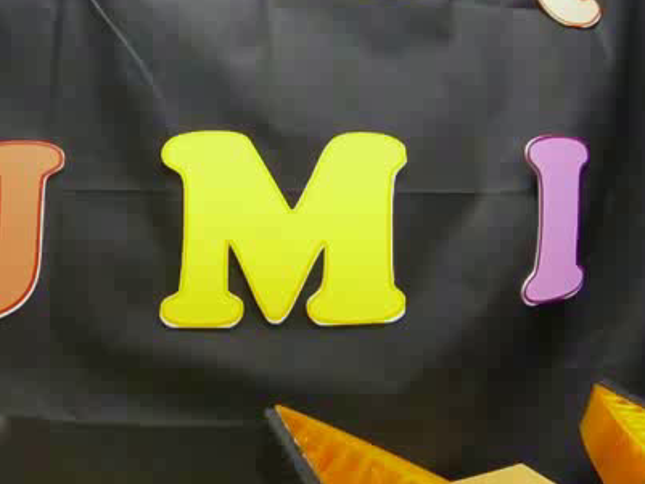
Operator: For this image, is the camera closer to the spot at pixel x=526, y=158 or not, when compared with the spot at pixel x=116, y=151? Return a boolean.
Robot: false
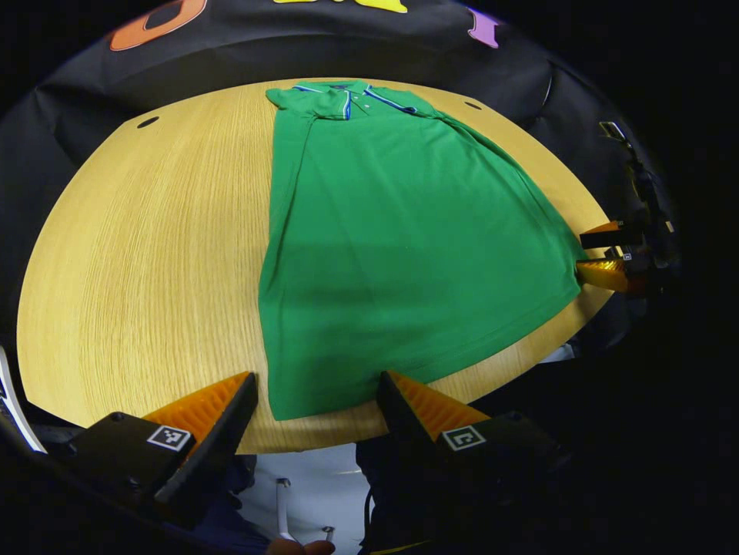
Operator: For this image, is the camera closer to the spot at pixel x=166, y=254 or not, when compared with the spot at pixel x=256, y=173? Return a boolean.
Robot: true
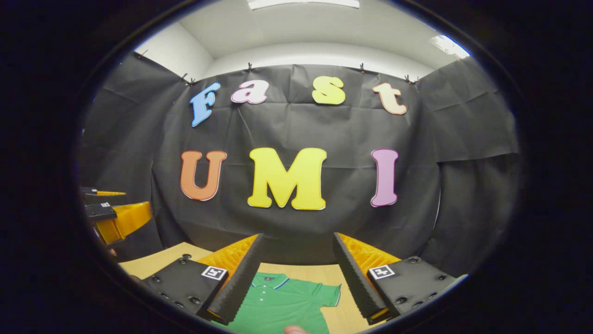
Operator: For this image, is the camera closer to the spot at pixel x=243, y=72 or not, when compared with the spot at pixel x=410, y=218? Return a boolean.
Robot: false
